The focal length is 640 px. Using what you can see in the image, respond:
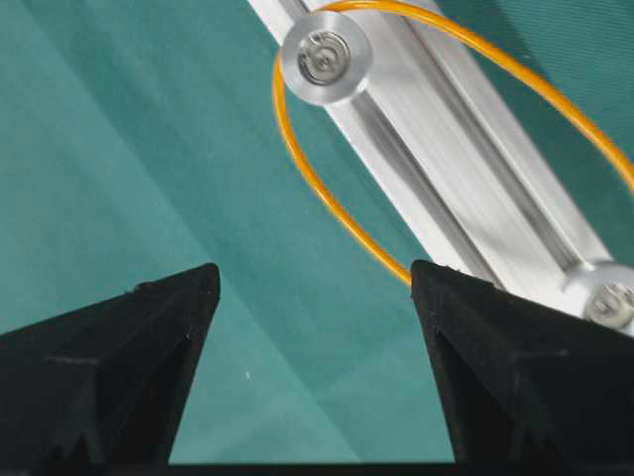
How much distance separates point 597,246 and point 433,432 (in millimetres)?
123

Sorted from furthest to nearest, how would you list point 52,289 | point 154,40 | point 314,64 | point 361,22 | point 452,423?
point 52,289 > point 154,40 > point 361,22 > point 314,64 > point 452,423

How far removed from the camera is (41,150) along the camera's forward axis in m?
0.325

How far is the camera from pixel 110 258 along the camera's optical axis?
33.5cm

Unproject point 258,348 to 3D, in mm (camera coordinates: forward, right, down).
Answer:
(332, -28, 52)

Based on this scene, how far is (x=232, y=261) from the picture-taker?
324mm

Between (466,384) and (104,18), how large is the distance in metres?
0.260

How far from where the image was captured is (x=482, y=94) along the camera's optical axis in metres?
0.263

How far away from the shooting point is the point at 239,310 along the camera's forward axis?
0.330 meters

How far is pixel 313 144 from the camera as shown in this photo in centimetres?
30.5

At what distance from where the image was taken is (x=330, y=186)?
1.012 ft

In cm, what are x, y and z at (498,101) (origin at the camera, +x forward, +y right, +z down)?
(26.3, 7.6, -6.0)

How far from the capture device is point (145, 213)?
1.071 feet

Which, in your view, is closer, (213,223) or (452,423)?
(452,423)

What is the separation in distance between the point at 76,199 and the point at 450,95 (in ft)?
0.633

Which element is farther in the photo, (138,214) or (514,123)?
(138,214)

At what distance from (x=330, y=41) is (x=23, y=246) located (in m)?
0.209

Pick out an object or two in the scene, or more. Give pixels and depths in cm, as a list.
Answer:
- rubber (333, 207): 24.8 cm
